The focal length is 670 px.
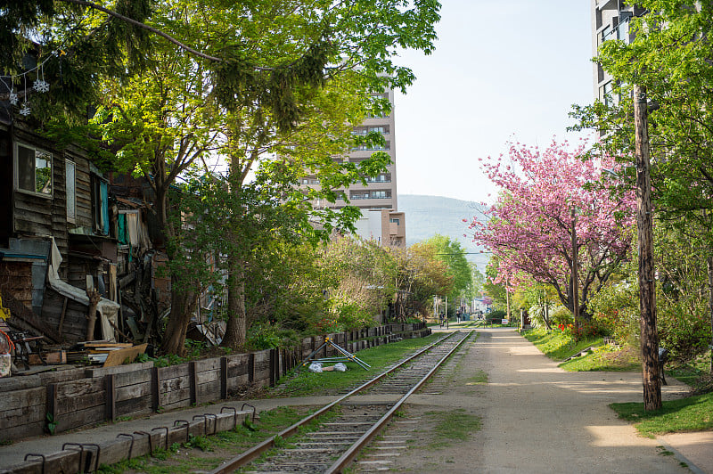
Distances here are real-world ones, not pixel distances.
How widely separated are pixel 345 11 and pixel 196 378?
10541 mm

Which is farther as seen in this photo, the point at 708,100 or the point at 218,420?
the point at 708,100

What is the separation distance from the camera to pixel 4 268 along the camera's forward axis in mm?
15562

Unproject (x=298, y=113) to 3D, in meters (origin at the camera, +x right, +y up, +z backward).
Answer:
(-0.96, 2.02, -10.91)

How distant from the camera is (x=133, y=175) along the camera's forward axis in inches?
706

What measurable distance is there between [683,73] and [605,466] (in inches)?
320

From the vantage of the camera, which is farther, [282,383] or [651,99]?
[282,383]

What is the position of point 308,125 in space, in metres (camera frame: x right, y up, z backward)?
(-1.32, 3.10, -18.50)

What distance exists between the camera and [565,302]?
35000 millimetres

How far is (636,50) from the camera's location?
14.7 metres

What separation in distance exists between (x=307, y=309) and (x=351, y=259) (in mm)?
15054

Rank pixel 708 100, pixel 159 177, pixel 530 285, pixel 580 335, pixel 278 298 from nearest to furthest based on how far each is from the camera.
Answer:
pixel 708 100 → pixel 159 177 → pixel 278 298 → pixel 580 335 → pixel 530 285

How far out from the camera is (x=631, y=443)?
11.0 meters

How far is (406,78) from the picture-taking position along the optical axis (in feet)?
64.9

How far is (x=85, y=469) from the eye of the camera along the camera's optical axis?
336 inches

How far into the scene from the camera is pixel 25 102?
1437cm

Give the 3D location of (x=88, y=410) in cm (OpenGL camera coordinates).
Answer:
(-475, -308, -1184)

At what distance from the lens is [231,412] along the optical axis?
1346 cm

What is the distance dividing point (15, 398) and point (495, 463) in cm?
732

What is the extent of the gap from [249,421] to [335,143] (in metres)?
9.03

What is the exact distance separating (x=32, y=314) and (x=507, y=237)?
972 inches

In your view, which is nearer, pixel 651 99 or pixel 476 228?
pixel 651 99

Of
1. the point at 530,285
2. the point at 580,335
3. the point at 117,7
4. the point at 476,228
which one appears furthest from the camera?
the point at 530,285
